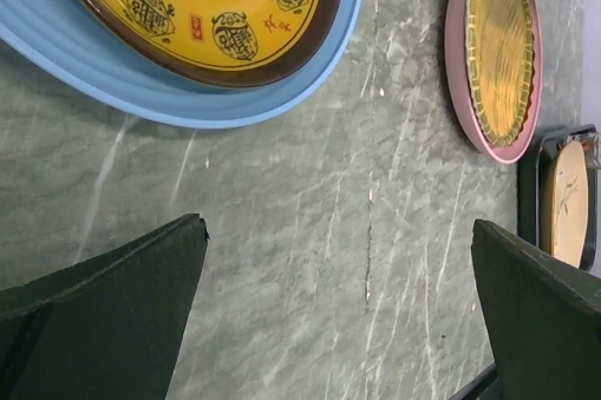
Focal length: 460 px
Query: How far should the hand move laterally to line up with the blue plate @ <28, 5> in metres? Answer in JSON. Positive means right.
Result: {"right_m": -0.089}
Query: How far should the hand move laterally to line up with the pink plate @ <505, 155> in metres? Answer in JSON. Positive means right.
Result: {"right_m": 0.141}
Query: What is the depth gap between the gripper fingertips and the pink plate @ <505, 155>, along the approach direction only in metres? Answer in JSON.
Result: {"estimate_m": 0.204}
